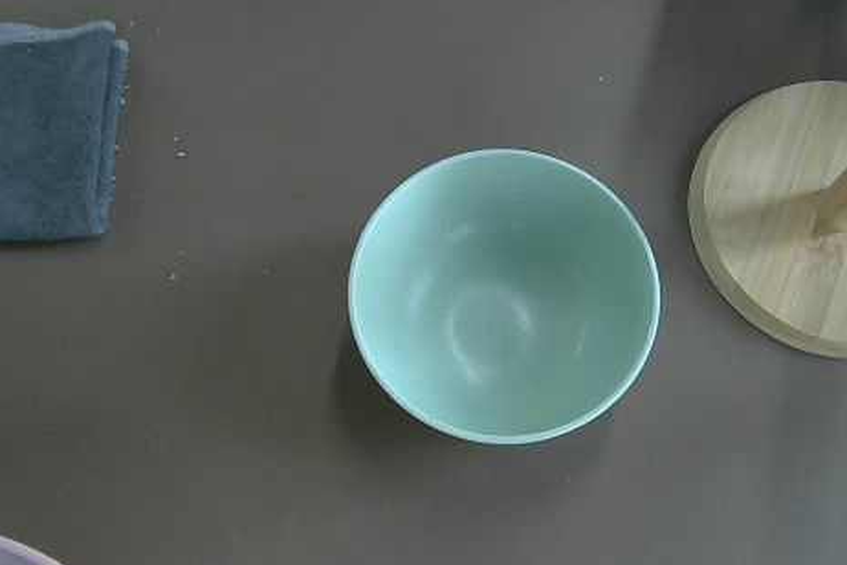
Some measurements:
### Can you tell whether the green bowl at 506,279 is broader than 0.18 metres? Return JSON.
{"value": false}

